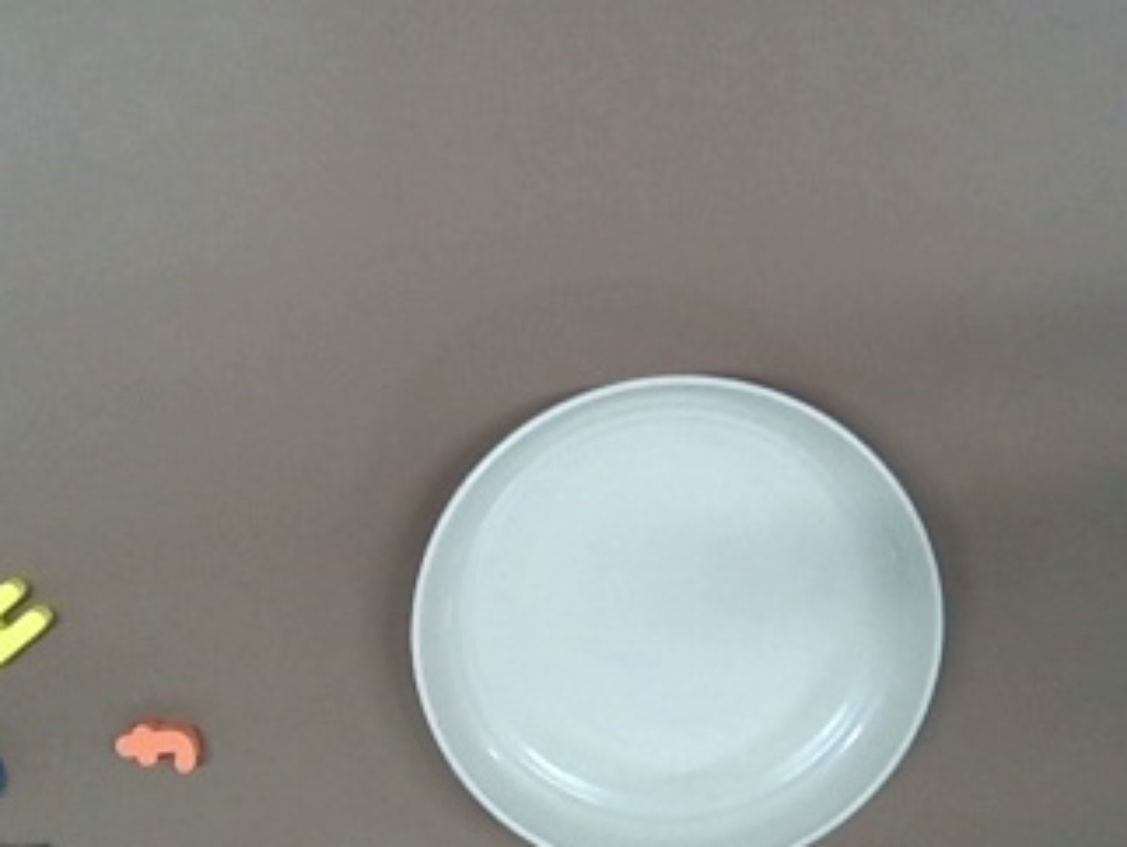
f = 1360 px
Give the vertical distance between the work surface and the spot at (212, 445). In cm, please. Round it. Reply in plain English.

The spot at (212, 445) is 0 cm above the work surface.

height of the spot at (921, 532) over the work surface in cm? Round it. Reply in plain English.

Relative to the work surface, the height of the spot at (921, 532) is 2 cm.

